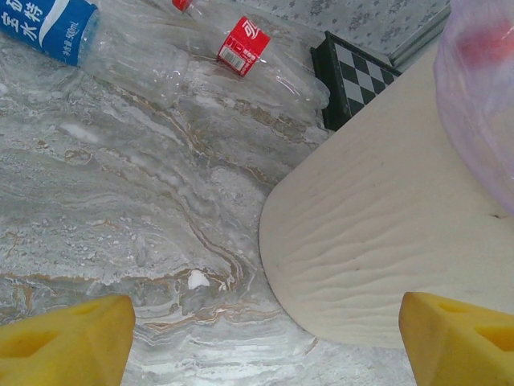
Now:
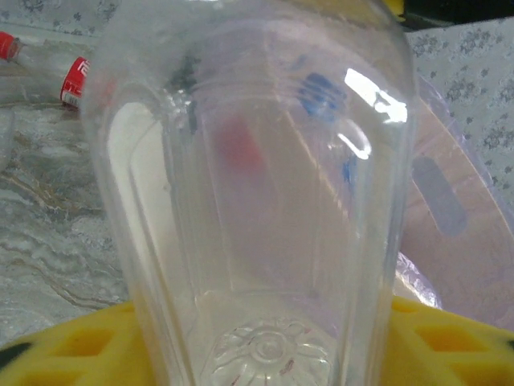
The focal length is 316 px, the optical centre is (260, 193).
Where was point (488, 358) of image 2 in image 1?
on the gripper
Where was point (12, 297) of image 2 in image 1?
[159, 225]
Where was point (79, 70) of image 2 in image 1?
[243, 27]
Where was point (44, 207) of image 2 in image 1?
[192, 150]
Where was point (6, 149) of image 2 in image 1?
[169, 91]
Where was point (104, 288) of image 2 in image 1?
[232, 240]
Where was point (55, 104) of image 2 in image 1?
[210, 58]
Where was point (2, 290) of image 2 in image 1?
[153, 216]
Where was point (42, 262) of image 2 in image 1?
[185, 200]
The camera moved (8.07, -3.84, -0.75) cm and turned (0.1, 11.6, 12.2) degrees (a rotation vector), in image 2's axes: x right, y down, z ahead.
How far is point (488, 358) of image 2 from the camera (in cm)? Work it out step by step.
Same point in image 1: it moves with the camera, so can't triangulate
Estimated depth: about 5.7 cm
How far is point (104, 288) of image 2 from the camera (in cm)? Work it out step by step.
Same point in image 1: (232, 240)
Lens distortion: small
Corrected for the turn = (232, 240) rotated by (-0.1, -11.6, -12.2) degrees = (177, 254)
Disparity in x = 177 - 104 = 73 px
Pixels from centre = 177 - 260 = -83 px
Depth = (focal length * move right - pixels from centre * move ahead) / disparity = (316 * 8.07 - (-83) * (-0.75)) / 73 = (2550.12 - 62.25) / 73 = 2487.87 / 73 = 34.1 cm
